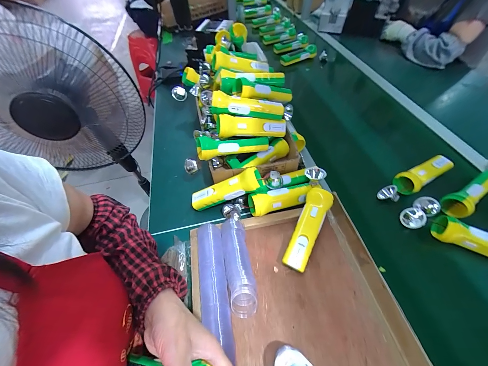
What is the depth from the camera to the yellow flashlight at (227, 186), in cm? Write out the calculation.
Opposite edges: (191, 206), (260, 174)
Actual size across the line of sight ≈ 17.0 cm
Apparent size = √((260 − 191)² + (206 − 174)²) = 76 px
Focal length ≈ 210 px
Depth = focal length × actual size ÷ apparent size = 210 × 17.0 ÷ 76 = 47.0 cm
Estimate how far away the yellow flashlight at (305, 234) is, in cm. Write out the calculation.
Opposite edges: (324, 189), (290, 267)
Actual size across the line of sight ≈ 16.8 cm
Apparent size = √((324 − 290)² + (267 − 189)²) = 85 px
Depth = focal length × actual size ÷ apparent size = 210 × 16.8 ÷ 85 = 41.5 cm
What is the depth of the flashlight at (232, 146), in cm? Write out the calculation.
Opposite edges: (196, 148), (268, 148)
Actual size across the line of sight ≈ 16.5 cm
Apparent size = 268 − 196 = 72 px
Depth = focal length × actual size ÷ apparent size = 210 × 16.5 ÷ 72 = 48.1 cm
